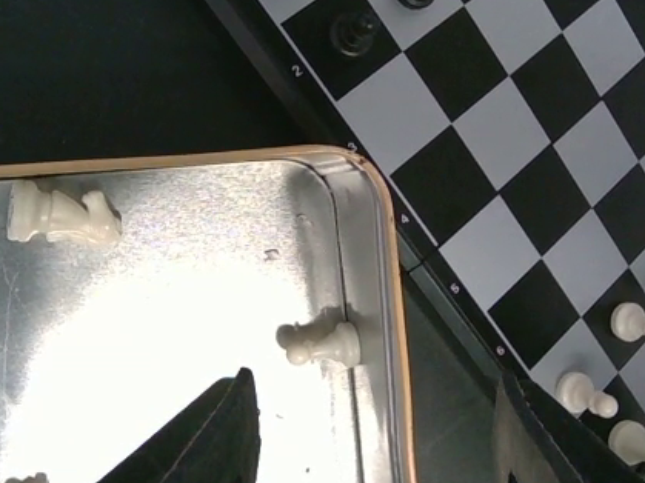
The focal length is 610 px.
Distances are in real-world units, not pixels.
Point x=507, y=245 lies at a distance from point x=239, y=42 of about 12.2 centimetres.
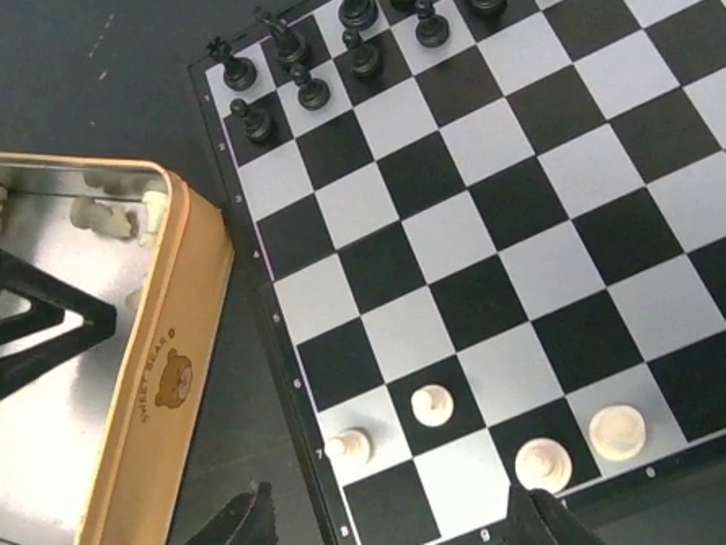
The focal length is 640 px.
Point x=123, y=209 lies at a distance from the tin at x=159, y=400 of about 11.4 centimetres.
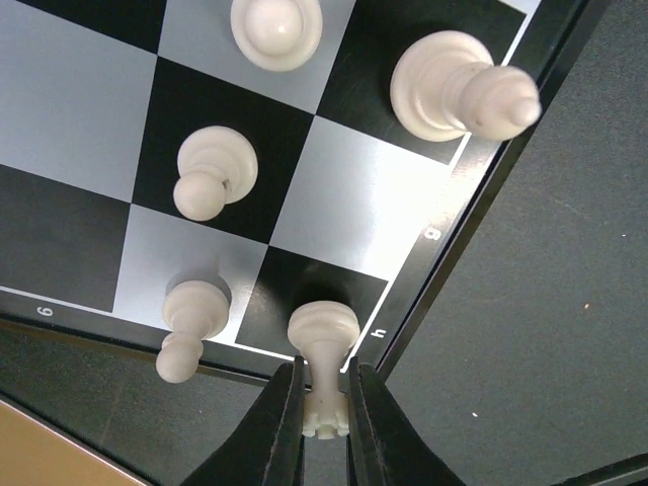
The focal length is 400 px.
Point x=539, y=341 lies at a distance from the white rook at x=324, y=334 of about 8.4 centimetres.
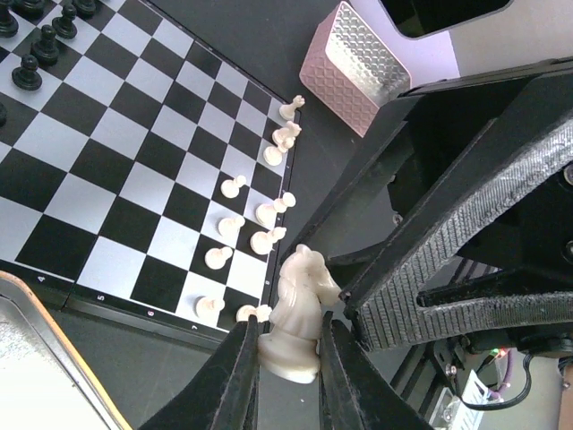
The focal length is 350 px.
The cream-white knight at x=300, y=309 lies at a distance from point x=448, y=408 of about 41.6 centimetres.
